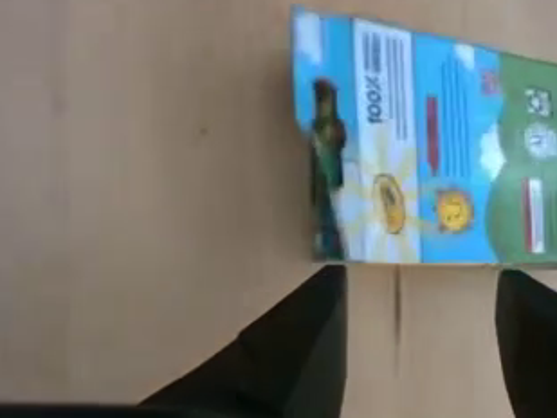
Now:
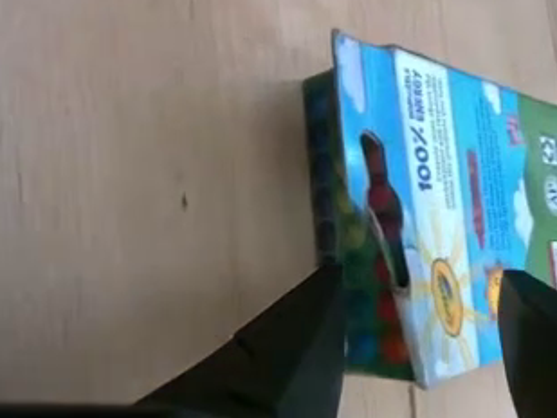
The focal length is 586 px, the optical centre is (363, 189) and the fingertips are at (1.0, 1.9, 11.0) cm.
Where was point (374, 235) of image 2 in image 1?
[314, 150]
